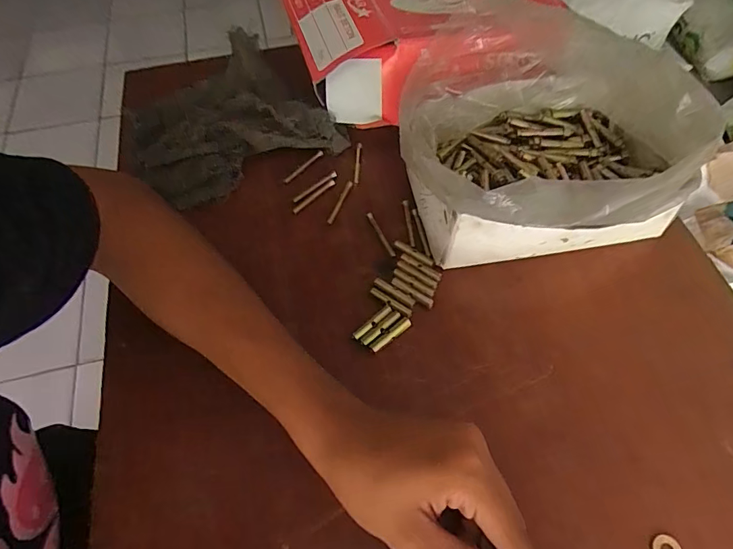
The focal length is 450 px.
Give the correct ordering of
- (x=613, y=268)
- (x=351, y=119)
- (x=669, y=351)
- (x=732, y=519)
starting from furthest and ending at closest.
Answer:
(x=351, y=119) > (x=613, y=268) > (x=669, y=351) > (x=732, y=519)

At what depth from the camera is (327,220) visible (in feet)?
1.283

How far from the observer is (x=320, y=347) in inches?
13.22

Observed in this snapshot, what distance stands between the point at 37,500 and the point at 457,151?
1.397 feet

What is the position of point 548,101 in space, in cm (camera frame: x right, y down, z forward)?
(16.2, -15.5, 40.6)

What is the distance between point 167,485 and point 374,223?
0.243 m

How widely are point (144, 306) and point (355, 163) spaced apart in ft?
0.718

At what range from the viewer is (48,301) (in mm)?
311

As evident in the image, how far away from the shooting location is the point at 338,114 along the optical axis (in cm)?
41.2

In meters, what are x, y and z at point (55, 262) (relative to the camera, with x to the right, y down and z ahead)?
(-0.205, -0.008, 0.299)

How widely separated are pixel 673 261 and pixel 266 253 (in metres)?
0.336

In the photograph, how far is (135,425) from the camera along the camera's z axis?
308 mm

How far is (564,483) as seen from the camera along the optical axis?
291 millimetres

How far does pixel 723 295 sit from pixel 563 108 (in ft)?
0.677

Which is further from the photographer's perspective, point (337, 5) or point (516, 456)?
point (337, 5)

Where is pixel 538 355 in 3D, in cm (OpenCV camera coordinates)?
(12.7, 6.0, 33.4)

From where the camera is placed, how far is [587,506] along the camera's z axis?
28.4 centimetres

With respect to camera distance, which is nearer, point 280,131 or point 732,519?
point 732,519

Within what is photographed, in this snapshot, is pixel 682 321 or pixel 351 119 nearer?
pixel 682 321

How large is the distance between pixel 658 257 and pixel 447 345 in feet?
0.641

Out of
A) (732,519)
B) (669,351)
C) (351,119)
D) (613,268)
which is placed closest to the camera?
(732,519)

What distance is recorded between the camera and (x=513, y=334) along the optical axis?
0.344m

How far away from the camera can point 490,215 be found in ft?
0.978
